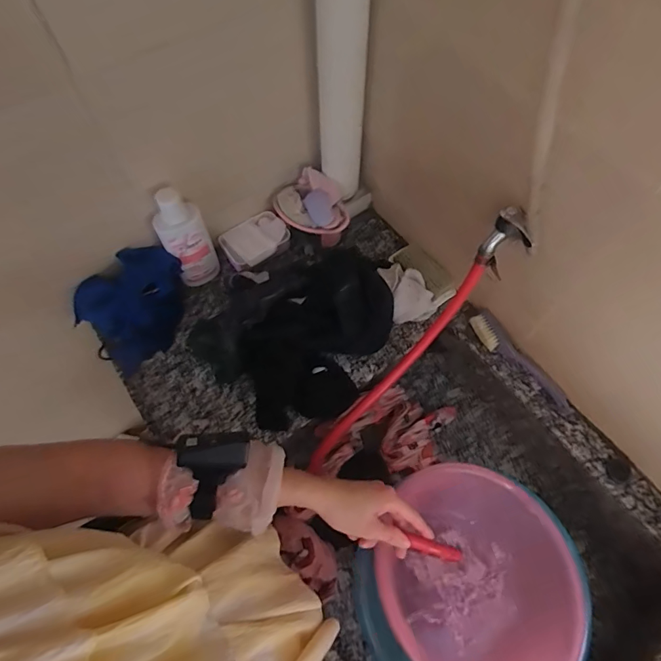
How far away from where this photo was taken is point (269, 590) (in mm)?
481

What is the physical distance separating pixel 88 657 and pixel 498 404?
0.79m

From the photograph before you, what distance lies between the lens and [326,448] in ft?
2.32

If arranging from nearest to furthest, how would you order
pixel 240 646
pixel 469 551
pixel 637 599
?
pixel 240 646 → pixel 469 551 → pixel 637 599

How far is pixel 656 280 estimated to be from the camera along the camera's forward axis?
505 millimetres

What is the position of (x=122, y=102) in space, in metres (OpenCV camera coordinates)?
(-0.271, -0.297, 0.576)

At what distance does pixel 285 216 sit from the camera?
2.810 ft

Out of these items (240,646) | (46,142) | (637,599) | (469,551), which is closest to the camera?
(240,646)

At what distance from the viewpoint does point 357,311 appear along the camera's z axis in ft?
2.39

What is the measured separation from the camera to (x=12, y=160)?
1.798 ft

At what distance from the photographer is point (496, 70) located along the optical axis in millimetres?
743

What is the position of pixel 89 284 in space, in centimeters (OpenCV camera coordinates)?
(-40.1, -7.7, 73.5)

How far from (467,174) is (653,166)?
0.46 m

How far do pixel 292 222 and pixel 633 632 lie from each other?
906 millimetres

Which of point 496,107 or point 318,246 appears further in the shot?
point 318,246

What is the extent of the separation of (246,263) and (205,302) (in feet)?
0.37

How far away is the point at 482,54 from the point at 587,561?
894 millimetres

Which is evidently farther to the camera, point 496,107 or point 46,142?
point 496,107

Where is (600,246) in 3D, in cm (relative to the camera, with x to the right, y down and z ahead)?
(32.4, -10.0, 52.8)

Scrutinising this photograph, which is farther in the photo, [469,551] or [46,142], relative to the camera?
[469,551]

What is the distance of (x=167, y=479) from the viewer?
0.45m

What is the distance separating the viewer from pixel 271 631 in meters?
0.43

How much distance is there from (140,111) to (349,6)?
1.126ft
